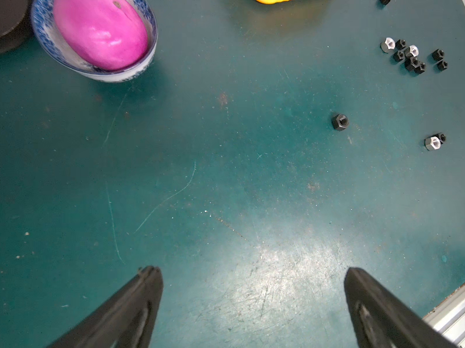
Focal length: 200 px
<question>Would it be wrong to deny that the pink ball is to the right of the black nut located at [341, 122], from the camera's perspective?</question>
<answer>no</answer>
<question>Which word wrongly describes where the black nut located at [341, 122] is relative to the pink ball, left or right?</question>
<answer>left</answer>
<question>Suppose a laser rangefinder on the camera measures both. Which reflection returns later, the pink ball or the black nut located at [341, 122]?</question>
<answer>the black nut</answer>
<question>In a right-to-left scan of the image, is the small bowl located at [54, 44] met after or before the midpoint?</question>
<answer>after</answer>
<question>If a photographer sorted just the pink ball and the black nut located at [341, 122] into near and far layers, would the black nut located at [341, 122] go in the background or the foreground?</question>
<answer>the background</answer>
